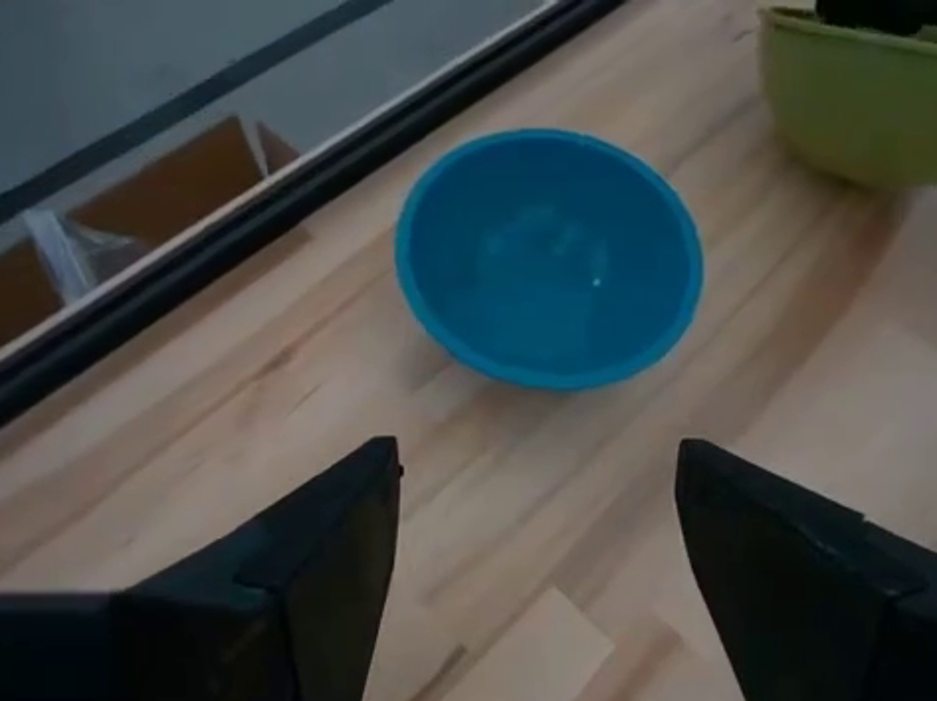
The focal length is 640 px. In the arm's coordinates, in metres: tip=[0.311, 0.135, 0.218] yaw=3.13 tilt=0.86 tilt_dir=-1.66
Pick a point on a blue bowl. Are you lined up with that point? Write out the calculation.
Blue bowl: pixel (549, 240)
Where the gripper would land if it went straight down: (472, 633)
Gap right in the picture ≈ 0.038 m
Gap up in the picture ≈ 0.205 m
Picture right, in the arm's axes = (cos(yaw), sin(yaw)) = (cos(3.13), sin(3.13)) = (-1.000, 0.012)
Picture up, in the arm's axes = (-sin(yaw), cos(yaw)) = (-0.012, -1.000)
Move = gap right × picture right + gap up × picture up = 0.038 × (-1.000, 0.012) + 0.205 × (-0.012, -1.000) = (-0.040, -0.205) m
New position = tip + move = (0.311, 0.135) + (-0.040, -0.205) = (0.271, -0.070) m
Distance to move = √((-0.040)² + (-0.205)²) = 0.209 m
Lined up (within 0.02 m)? 0.209 ≥ 0.02, so no
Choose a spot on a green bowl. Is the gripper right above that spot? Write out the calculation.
Green bowl: pixel (906, 111)
Where the gripper would land if it went straight down: (472, 633)
Gap right in the picture ≈ 0.219 m
Gap up in the picture ≈ 0.248 m
Picture right, in the arm's axes = (cos(yaw), sin(yaw)) = (cos(3.13), sin(3.13)) = (-1.000, 0.012)
Picture up, in the arm's axes = (-sin(yaw), cos(yaw)) = (-0.012, -1.000)
Move = gap right × picture right + gap up × picture up = 0.219 × (-1.000, 0.012) + 0.248 × (-0.012, -1.000) = (-0.222, -0.245) m
New position = tip + move = (0.311, 0.135) + (-0.222, -0.245) = (0.089, -0.110) m
Distance to move = √((-0.222)² + (-0.245)²) = 0.331 m
Lined up (within 0.02 m)? 0.331 ≥ 0.02, so no
